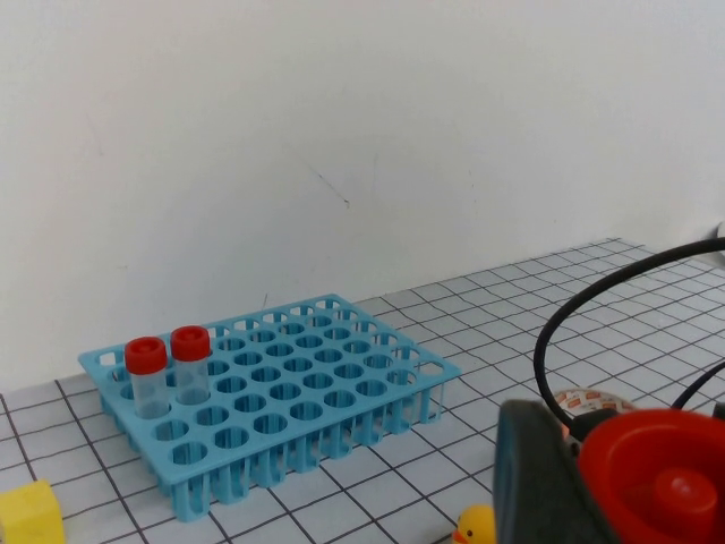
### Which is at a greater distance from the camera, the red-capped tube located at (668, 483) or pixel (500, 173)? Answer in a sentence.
Between the red-capped tube located at (668, 483) and pixel (500, 173), the one lying at greater depth is pixel (500, 173).

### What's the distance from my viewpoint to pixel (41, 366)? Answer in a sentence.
The depth of pixel (41, 366) is 67.1 cm.

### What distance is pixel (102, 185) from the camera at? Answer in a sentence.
Measured from the camera, pixel (102, 185) is 64.3 cm away.

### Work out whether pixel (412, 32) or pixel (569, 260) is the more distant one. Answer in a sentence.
Depth comparison of pixel (412, 32) and pixel (569, 260): the farther is pixel (569, 260).

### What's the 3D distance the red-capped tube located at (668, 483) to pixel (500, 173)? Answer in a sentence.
The real-world distance between the red-capped tube located at (668, 483) and pixel (500, 173) is approximately 87.4 cm.

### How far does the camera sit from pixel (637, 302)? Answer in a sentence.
Seen from the camera, pixel (637, 302) lies at a depth of 94.5 cm.

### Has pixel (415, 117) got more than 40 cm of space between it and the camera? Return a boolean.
True

